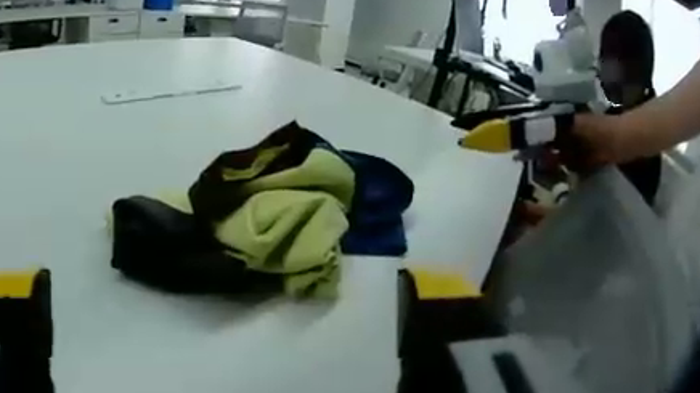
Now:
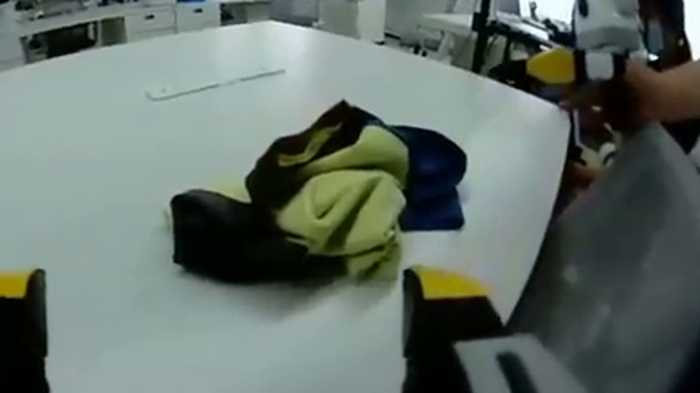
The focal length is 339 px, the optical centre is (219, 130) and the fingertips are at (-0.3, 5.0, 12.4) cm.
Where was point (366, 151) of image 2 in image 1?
[312, 173]
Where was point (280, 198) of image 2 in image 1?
[221, 211]
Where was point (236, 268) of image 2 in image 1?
[174, 277]
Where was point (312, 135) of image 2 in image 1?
[259, 152]
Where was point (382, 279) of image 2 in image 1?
[323, 298]
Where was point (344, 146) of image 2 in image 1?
[290, 166]
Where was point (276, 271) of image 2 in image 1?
[214, 284]
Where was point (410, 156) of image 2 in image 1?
[356, 181]
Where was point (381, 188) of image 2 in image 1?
[324, 210]
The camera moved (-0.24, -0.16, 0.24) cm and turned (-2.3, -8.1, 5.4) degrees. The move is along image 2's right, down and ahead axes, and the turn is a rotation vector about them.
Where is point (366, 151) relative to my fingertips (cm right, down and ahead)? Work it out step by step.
Same point in image 1: (312, 173)
Lens distortion: small
Corrected for the turn = (312, 173) rotated by (2.3, 8.1, -5.4) degrees = (369, 149)
Parallax in x = 369 - 366 = 3 px, too small to triangulate
Estimated depth ~ 28.6 cm
Right of the camera ~ 13.3 cm
Down from the camera ~ 1.9 cm
Offset = (right, down, depth) - fingertips = (13.3, 1.9, 28.6) - (-0.3, 5.0, 12.4) = (13.6, -3.1, 16.2) cm
Between the fingers? no
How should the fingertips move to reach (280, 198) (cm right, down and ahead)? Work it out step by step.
Same point in image 1: (221, 211)
Lens distortion: small
Corrected for the turn = (221, 211) rotated by (2.3, 8.1, -5.4) degrees = (276, 195)
Parallax in x = 276 - 280 = -4 px, too small to triangulate
Estimated depth ~ 25.7 cm
Right of the camera ~ 4.7 cm
Down from the camera ~ 5.3 cm
Offset = (right, down, depth) - fingertips = (4.7, 5.3, 25.7) - (-0.3, 5.0, 12.4) = (5.0, 0.3, 13.3) cm
Between the fingers? no
